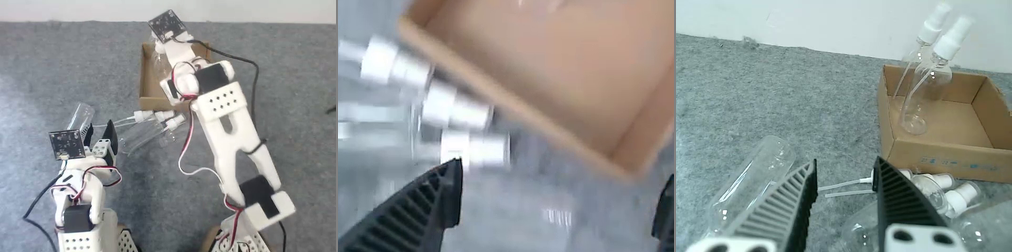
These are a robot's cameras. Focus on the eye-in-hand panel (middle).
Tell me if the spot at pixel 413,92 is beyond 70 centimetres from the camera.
no
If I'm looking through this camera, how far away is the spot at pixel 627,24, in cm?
Roughly 29.6 centimetres from the viewpoint.
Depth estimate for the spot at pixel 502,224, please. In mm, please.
Depth: 271 millimetres.
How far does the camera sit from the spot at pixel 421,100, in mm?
Roughly 269 millimetres.
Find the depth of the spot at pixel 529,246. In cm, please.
Looks like 27.2 centimetres.
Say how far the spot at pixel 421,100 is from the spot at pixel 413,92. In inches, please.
That's roughly 0.3 inches.
